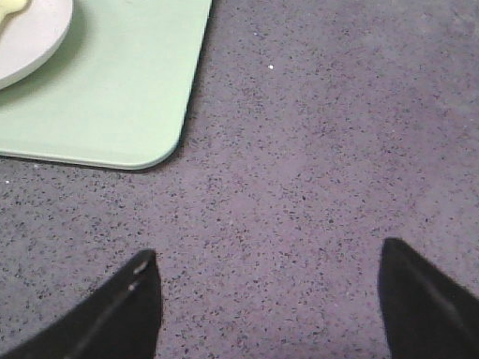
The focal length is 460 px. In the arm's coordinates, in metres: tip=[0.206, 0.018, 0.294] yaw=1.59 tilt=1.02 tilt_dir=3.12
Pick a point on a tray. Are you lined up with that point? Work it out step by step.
Tray: at (104, 104)
Going straight down, the gripper lands: below the image
Gap right in the image ≈ -0.128 m
Gap up in the image ≈ 0.222 m
Image right, in the arm's axes = (cos(yaw), sin(yaw)) = (cos(1.59), sin(1.59)) = (-0.019, 1.000)
Image up, in the arm's axes = (-sin(yaw), cos(yaw)) = (-1.000, -0.019)
Move = gap right × image right + gap up × image up = -0.128 × (-0.019, 1.000) + 0.222 × (-1.000, -0.019) = (-0.220, -0.132) m
Goal = tip + move = (0.206, 0.018) + (-0.220, -0.132) = (-0.014, -0.114) m
Length of the move = √((-0.220)² + (-0.132)²) = 0.257 m
Lined up (within 0.02 m)? 0.257 ≥ 0.02, so no
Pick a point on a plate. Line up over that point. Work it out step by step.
Plate: at (31, 34)
Going straight down, the gripper lands: below the image
Gap right in the image ≈ -0.209 m
Gap up in the image ≈ 0.304 m
Image right, in the arm's axes = (cos(yaw), sin(yaw)) = (cos(1.59), sin(1.59)) = (-0.019, 1.000)
Image up, in the arm's axes = (-sin(yaw), cos(yaw)) = (-1.000, -0.019)
Move = gap right × image right + gap up × image up = -0.209 × (-0.019, 1.000) + 0.304 × (-1.000, -0.019) = (-0.300, -0.215) m
Goal = tip + move = (0.206, 0.018) + (-0.300, -0.215) = (-0.094, -0.197) m
Length of the move = √((-0.300)² + (-0.215)²) = 0.369 m
Lined up before moving (within 0.02 m)? 0.369 ≥ 0.02, so no
